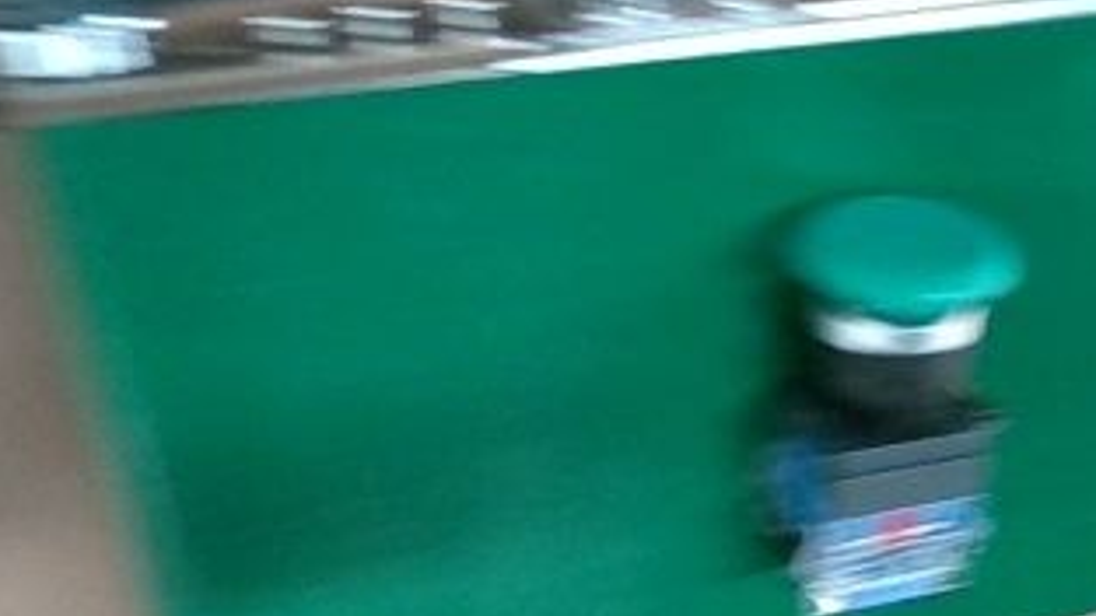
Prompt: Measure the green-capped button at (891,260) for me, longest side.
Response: 4.5 cm

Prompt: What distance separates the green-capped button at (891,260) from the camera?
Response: 25.0 cm

